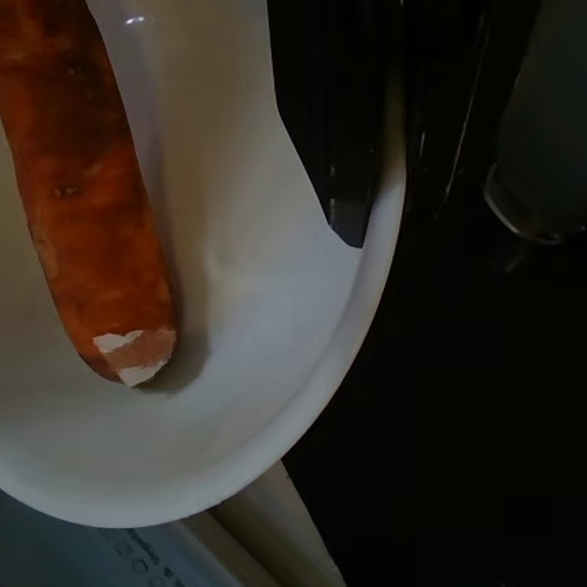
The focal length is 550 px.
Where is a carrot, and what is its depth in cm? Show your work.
Pixel: (76, 174)
Endpoints: (18, 185), (134, 151)
Span in pixels = sqrt((134 - 18)^2 + (185 - 151)^2) = 121 px
Real span ≈ 3.0 cm
Depth = focal length * real span / span in pixels = 550 * 3.0 / 121 = 13.6 cm
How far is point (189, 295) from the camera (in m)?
0.15
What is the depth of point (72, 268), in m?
0.13
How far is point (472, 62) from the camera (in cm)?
6.2
